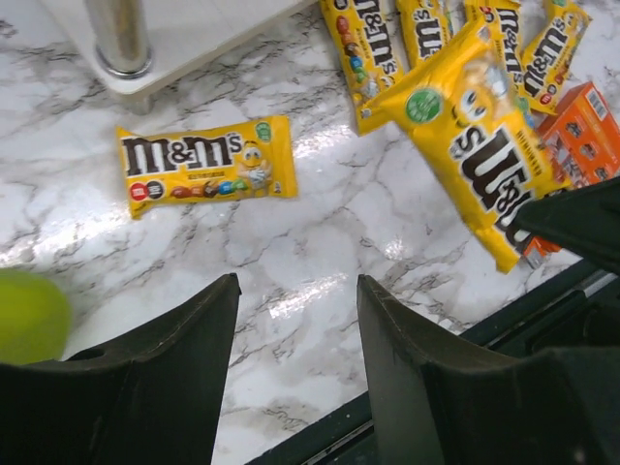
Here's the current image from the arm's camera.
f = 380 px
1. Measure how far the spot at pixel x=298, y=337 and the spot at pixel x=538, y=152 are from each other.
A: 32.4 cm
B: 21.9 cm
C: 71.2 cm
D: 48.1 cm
B: 21.9 cm
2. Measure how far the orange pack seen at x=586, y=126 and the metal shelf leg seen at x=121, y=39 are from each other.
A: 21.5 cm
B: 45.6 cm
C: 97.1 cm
B: 45.6 cm
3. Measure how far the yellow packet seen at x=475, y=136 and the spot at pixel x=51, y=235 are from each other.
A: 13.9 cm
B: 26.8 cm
B: 26.8 cm
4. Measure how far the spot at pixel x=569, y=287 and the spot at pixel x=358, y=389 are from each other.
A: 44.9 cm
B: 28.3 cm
B: 28.3 cm
